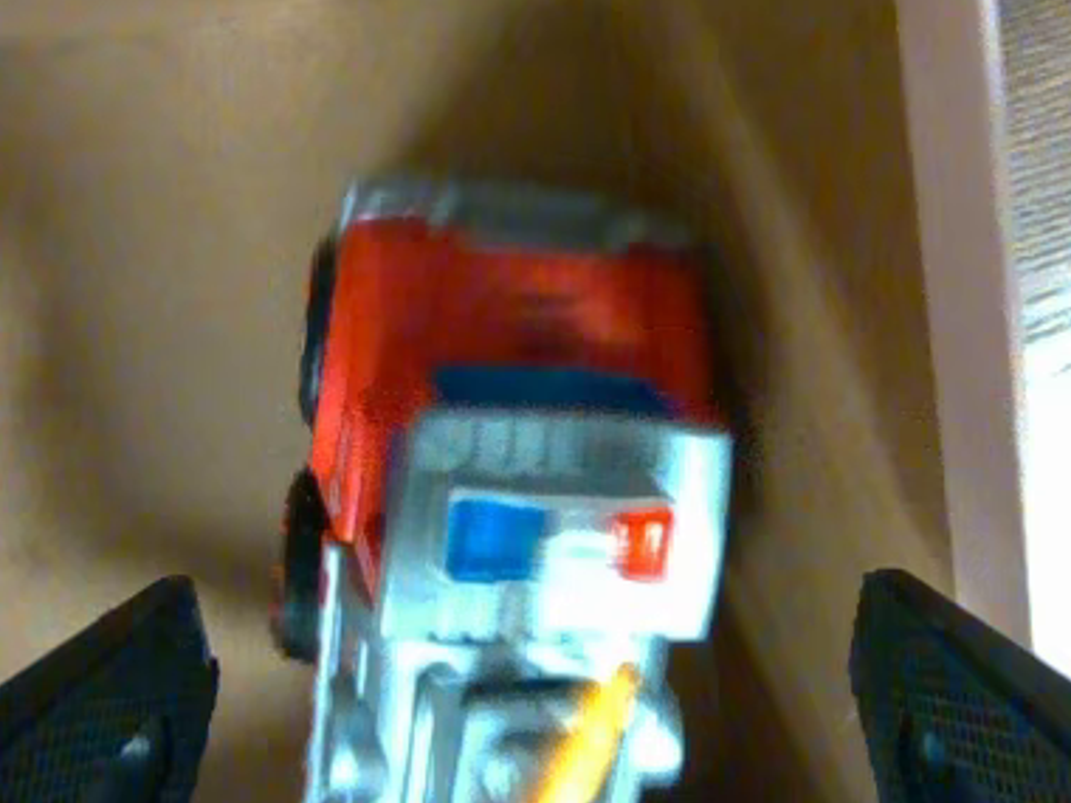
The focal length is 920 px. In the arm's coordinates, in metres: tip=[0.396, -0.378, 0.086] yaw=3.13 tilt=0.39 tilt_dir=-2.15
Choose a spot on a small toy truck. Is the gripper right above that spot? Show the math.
Small toy truck: pixel (503, 539)
Going straight down, the gripper lands at: (511, 576)
Offset right in the image ≈ -0.001 m
Offset up in the image ≈ 0.005 m
Image right, in the arm's axes = (cos(yaw), sin(yaw)) = (cos(3.13), sin(3.13)) = (-1.000, 0.012)
Image up, in the arm's axes = (-sin(yaw), cos(yaw)) = (-0.012, -1.000)
Move = offset right × image right + offset up × image up = -0.001 × (-1.000, 0.012) + 0.005 × (-0.012, -1.000) = (0.001, -0.005) m
Goal = tip + move = (0.396, -0.378) + (0.001, -0.005) = (0.397, -0.383) m
Length of the move = √(0.001² + (-0.005)²) = 0.005 m
Lined up (within 0.02 m)? 0.005 < 0.02, so yes
